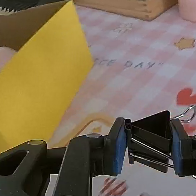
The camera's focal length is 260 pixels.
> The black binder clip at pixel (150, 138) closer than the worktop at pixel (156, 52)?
yes
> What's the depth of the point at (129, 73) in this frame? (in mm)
390 mm
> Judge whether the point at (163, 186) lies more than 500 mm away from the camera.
no
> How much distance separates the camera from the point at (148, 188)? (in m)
0.251 m
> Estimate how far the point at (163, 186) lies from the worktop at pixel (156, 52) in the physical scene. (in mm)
230 mm
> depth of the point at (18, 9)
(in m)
0.739 m
